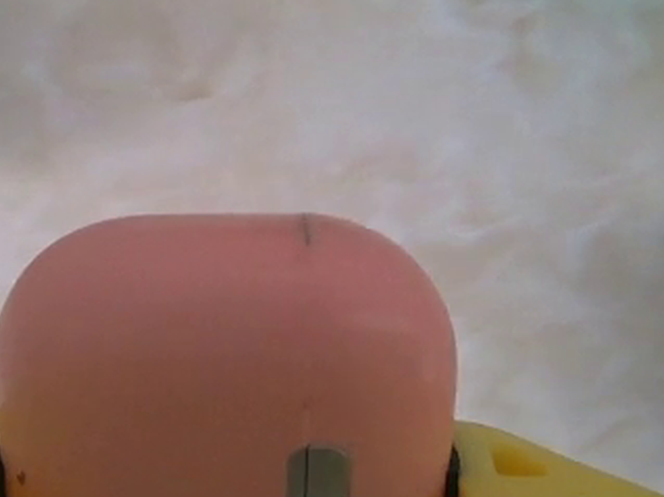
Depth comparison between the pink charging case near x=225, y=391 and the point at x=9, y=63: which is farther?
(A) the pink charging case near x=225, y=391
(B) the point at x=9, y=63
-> B
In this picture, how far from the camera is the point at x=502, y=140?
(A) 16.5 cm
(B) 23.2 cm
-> B
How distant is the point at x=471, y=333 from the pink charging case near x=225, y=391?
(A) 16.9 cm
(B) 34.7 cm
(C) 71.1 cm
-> A
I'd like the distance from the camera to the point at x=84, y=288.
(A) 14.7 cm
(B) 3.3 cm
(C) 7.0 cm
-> C
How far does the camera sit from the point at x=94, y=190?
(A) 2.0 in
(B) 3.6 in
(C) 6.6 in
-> C
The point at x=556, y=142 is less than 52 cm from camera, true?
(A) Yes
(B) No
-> A
